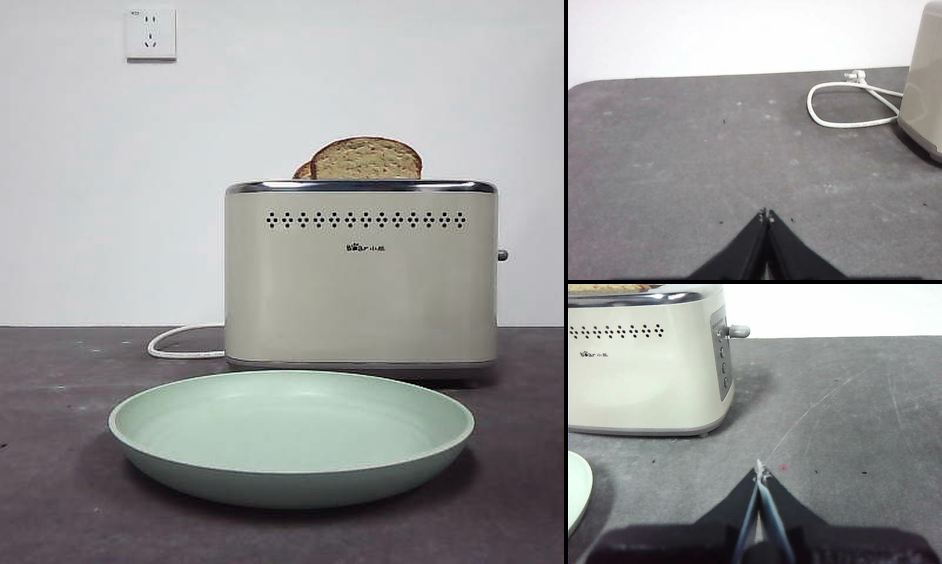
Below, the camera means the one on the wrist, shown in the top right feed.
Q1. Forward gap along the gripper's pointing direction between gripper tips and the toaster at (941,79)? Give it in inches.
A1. around 9.6 in

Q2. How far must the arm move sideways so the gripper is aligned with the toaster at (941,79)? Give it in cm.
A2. right 20.3 cm

